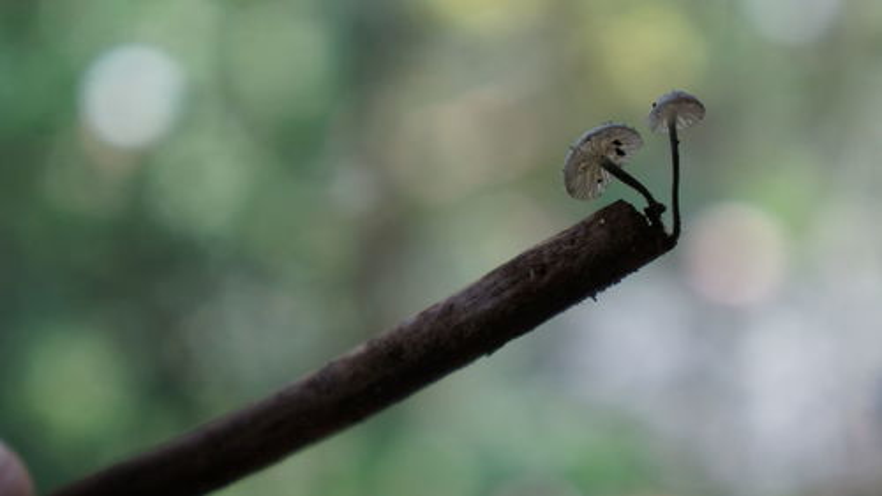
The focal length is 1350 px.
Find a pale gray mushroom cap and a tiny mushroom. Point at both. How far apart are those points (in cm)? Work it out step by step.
Pale gray mushroom cap: at (595, 154), depth: about 15.8 cm
Tiny mushroom: at (669, 124), depth: about 15.6 cm
Offset across the image: about 0.9 cm
Depth offset = 15.8 - 15.6 = 0.2 cm
Distance = sqrt(offset across the image^2 + depth offset^2) = sqrt(0.9^2 + 0.2^2) = 0.9 cm
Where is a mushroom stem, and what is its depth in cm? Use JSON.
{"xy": [676, 177], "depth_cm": 15.9}
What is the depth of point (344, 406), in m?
0.180
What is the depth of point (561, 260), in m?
0.161
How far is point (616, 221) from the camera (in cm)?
15.7
